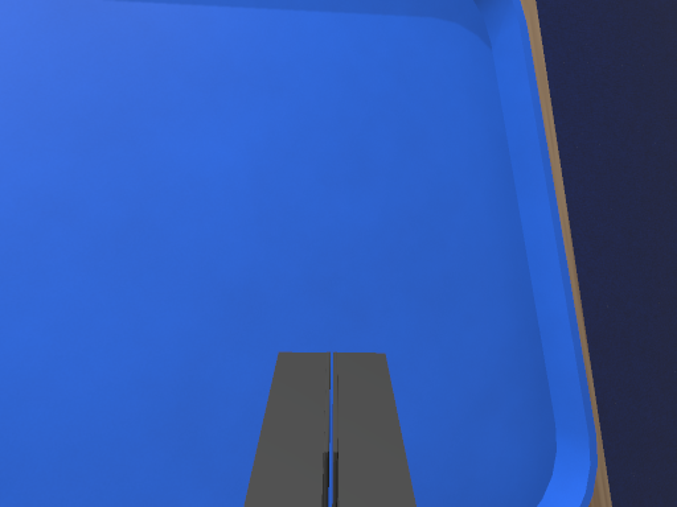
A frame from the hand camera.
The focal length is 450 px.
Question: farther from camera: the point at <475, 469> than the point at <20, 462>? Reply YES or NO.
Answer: YES.

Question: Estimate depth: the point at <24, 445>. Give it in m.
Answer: 0.151 m.

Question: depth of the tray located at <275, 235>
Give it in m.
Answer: 0.187 m.

